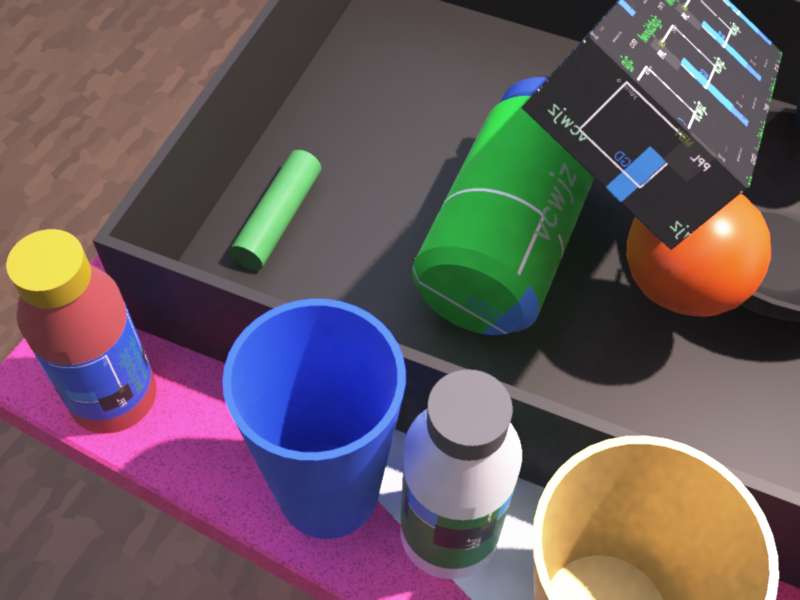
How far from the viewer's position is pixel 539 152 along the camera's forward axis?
49.2 cm

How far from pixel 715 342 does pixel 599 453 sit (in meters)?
0.165

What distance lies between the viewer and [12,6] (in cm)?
154.1

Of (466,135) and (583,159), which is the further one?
(466,135)

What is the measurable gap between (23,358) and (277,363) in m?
0.170

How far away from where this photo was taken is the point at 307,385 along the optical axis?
0.431 m

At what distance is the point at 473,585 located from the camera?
17.46 inches

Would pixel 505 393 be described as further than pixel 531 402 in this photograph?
No

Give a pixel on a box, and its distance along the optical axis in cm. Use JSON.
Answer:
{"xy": [664, 108], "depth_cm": 36.0}

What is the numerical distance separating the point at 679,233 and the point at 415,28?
12.20 inches

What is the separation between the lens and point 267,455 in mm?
361

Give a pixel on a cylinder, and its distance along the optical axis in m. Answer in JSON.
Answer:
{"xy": [275, 210], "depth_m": 0.529}

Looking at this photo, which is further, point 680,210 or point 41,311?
point 41,311

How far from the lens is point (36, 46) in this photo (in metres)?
1.494

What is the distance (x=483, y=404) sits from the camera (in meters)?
0.350

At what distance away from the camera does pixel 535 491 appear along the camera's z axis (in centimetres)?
46.8

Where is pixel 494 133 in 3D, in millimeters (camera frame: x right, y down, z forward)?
(49, -86, 507)

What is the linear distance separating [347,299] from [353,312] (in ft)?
0.445

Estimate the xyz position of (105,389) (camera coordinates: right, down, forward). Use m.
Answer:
(-0.133, 0.041, 0.447)
